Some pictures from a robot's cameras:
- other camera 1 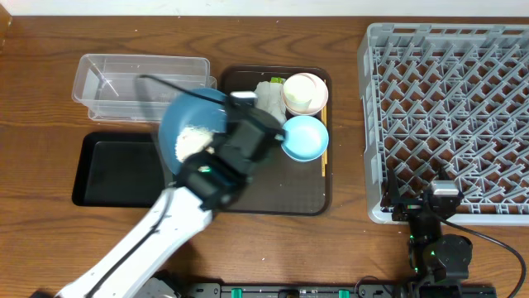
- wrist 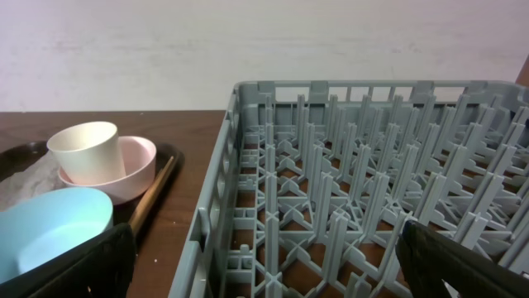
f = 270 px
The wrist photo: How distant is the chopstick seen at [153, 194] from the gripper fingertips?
28.3 cm
